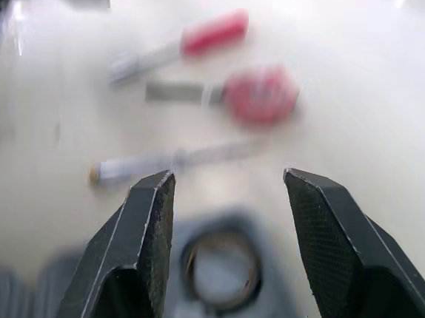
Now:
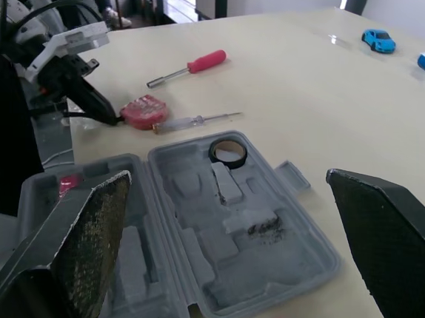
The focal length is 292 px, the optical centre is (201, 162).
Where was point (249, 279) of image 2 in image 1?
out of view
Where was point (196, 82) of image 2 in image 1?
[194, 68]
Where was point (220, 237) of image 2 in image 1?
out of view
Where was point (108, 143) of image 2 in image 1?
[6, 201]
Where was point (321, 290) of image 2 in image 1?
out of view
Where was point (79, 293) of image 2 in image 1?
on the gripper
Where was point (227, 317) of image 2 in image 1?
out of view
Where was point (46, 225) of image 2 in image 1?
on the gripper
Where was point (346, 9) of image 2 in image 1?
out of view
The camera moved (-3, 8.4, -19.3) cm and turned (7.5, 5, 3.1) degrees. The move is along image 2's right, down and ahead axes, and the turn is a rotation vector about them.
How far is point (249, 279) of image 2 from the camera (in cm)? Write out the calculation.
In image 1: out of view, so can't triangulate
Estimated depth ≈ 22.6 cm
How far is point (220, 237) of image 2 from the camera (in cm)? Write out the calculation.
In image 1: out of view, so can't triangulate
Estimated depth ≈ 25.5 cm
